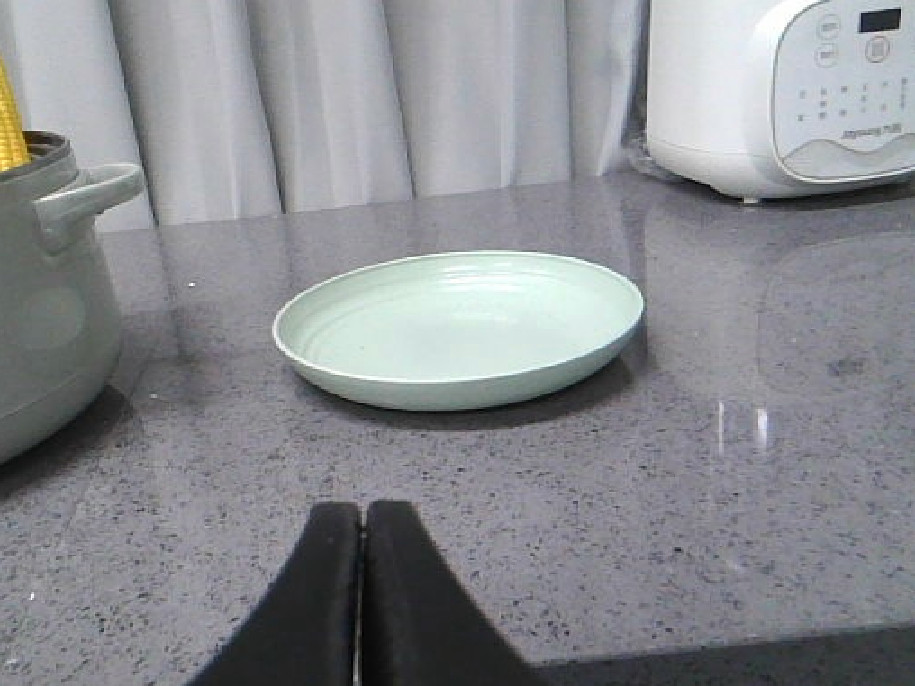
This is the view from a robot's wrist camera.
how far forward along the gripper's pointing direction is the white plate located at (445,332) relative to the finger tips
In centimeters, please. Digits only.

38.0

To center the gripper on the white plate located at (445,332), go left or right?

right

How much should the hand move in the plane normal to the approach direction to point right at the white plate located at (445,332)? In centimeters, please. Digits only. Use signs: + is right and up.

(5.3, -10.6)

